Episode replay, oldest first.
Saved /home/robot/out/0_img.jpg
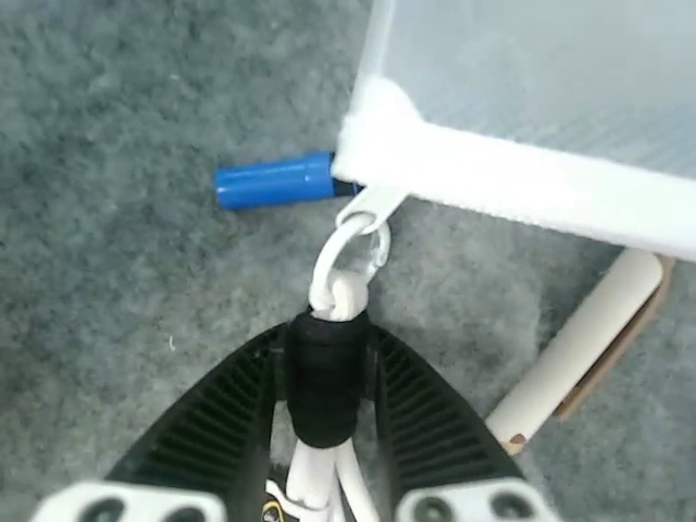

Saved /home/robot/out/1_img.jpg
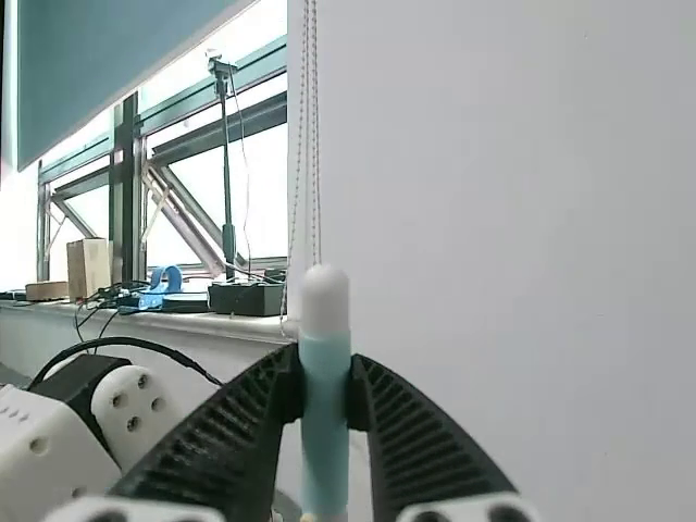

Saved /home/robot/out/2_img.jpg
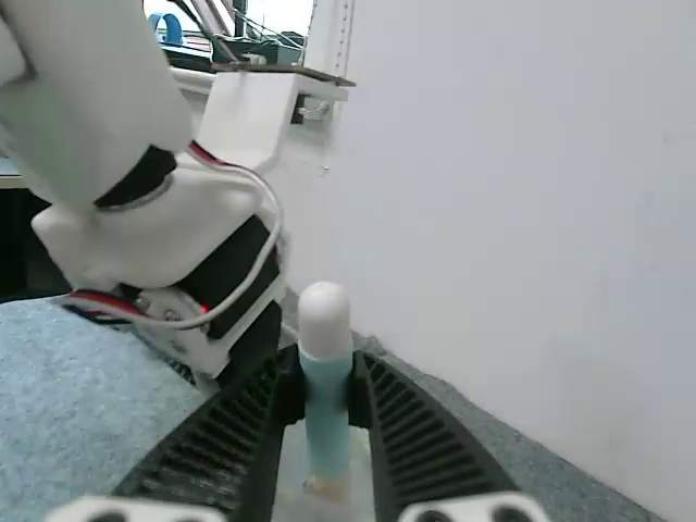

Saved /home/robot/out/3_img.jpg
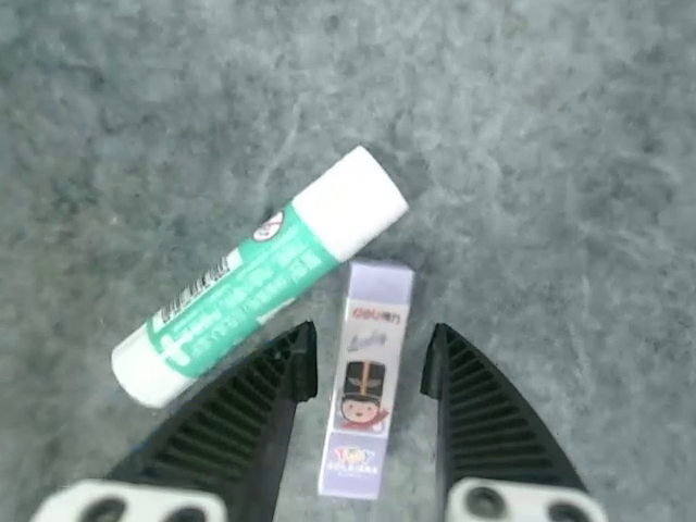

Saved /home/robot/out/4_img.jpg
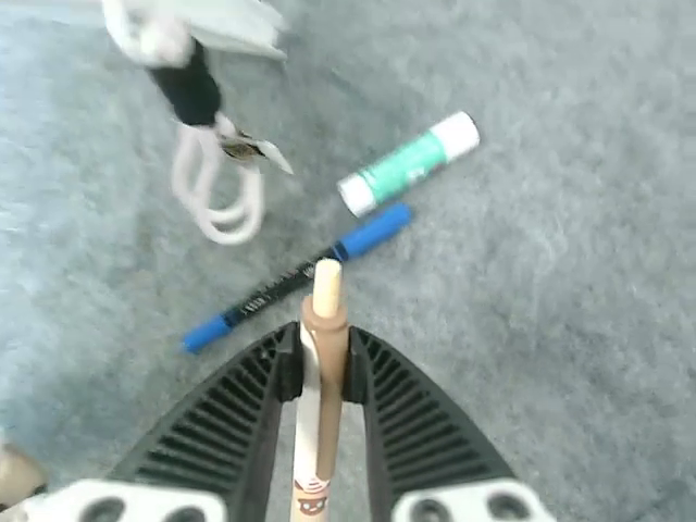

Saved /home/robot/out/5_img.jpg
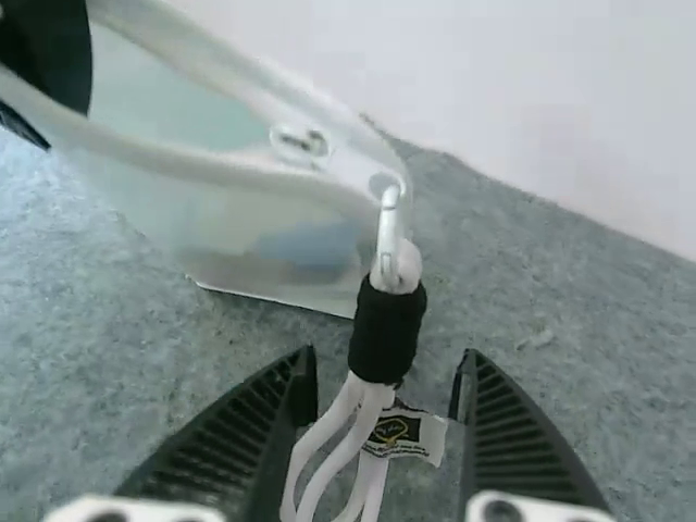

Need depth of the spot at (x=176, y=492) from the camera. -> 0.080 meters
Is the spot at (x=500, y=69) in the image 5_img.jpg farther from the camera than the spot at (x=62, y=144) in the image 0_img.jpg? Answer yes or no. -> Yes
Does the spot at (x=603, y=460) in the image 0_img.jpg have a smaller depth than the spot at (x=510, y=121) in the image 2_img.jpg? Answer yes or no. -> Yes
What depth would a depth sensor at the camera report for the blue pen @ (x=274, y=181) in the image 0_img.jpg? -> 0.105 meters
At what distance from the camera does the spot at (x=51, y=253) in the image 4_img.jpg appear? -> 0.285 meters
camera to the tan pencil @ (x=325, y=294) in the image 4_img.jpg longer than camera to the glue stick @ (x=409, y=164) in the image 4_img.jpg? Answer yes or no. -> No
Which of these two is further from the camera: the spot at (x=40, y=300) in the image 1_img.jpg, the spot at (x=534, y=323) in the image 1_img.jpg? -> The spot at (x=40, y=300) in the image 1_img.jpg
